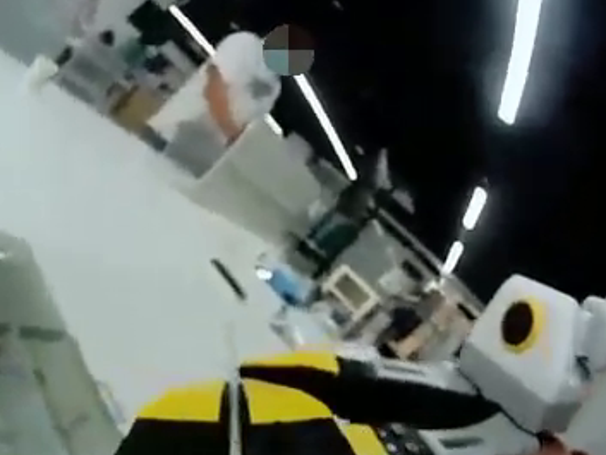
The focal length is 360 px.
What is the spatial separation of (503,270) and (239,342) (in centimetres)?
548.1

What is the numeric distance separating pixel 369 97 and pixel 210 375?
15.103 ft

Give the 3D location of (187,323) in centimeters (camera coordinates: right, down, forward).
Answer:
(-15.9, 13.7, 48.6)

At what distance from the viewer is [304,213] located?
177.4 cm

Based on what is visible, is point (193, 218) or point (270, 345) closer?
point (270, 345)

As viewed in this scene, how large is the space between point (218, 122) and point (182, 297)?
1.202m

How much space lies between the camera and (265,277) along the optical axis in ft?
3.526

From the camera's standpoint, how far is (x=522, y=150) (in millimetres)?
3114

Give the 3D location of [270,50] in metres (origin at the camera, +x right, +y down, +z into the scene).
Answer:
(-0.127, -0.845, 1.606)

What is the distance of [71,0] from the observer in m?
0.876

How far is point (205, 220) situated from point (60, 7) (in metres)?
0.902

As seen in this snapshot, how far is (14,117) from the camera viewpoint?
1.581 ft

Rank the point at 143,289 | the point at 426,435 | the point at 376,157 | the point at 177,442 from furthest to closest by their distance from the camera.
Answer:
1. the point at 376,157
2. the point at 143,289
3. the point at 426,435
4. the point at 177,442

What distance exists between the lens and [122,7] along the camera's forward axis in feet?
13.454

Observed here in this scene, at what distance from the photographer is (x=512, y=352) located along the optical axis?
15.5 centimetres

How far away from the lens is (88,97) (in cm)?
243.8

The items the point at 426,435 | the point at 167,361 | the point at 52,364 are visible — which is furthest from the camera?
the point at 167,361

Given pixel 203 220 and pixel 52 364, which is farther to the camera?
pixel 203 220

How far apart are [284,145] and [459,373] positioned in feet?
4.049

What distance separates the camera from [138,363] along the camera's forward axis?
1.072ft

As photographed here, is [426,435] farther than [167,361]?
No

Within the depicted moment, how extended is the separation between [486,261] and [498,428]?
5.820m

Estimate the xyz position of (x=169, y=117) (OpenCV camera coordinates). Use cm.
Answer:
(-60.2, -51.2, 154.9)
